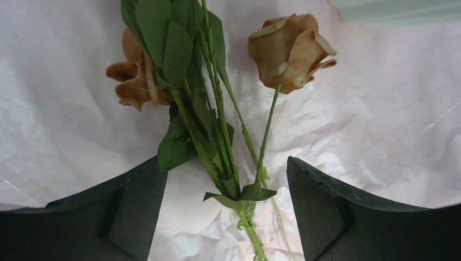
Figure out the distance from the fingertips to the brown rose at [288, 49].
The fingertips are 2.9 inches from the brown rose at [288, 49].

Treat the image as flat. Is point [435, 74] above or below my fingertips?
In the image, point [435, 74] is above the fingertips.

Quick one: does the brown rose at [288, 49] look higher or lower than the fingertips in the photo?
The brown rose at [288, 49] is higher in the photo.

